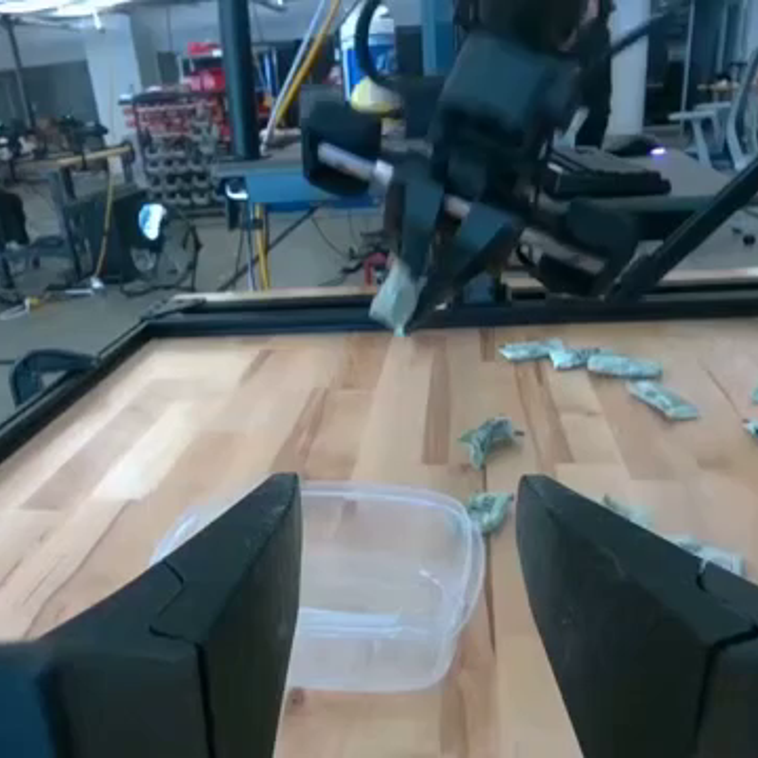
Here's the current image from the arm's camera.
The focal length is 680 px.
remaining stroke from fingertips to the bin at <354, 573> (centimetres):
18.8
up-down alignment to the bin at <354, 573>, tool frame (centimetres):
down by 14.7
